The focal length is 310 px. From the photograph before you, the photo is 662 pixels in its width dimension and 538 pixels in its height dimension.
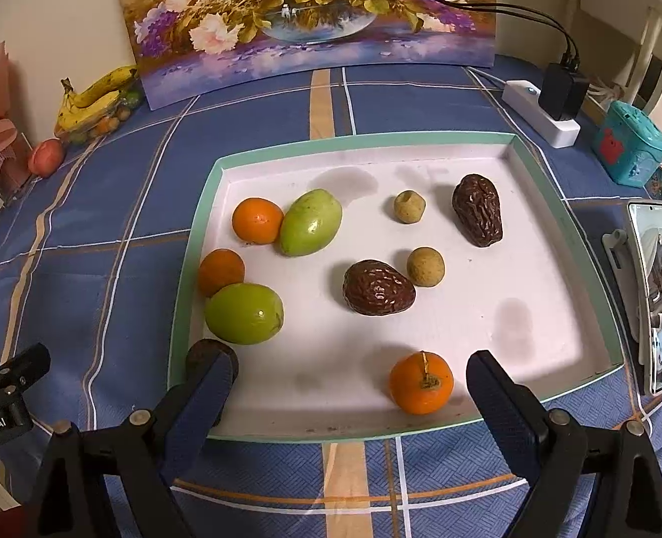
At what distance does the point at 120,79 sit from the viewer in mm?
360

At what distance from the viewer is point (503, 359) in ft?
0.56

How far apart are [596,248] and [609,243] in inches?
0.87

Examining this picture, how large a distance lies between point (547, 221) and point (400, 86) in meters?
0.25

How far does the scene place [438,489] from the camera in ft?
0.44

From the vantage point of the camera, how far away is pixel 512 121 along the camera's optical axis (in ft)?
0.96

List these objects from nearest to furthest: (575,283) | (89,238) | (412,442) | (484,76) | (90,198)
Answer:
(412,442), (575,283), (89,238), (90,198), (484,76)

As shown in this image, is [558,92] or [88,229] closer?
[558,92]

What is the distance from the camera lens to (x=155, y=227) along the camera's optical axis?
265mm

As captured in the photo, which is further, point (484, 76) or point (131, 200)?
point (484, 76)

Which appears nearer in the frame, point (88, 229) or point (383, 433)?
point (383, 433)

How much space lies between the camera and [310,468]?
15.2 cm

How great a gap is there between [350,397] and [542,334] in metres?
0.14

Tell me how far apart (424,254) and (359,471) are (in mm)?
139

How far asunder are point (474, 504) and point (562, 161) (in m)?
0.34

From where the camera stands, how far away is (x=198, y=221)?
8.88 inches

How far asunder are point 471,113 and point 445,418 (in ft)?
1.06

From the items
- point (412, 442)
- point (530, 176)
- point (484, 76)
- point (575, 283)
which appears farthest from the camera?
point (484, 76)

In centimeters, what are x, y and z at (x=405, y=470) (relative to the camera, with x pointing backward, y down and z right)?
(-14.5, 11.5, 4.1)

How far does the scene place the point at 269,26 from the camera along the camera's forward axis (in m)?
0.34

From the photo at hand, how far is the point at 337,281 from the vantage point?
21.1cm

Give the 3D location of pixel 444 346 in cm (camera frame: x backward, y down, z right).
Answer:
(-18.0, 4.9, 7.1)

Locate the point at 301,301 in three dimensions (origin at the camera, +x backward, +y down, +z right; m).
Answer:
(-0.207, 0.022, -0.020)
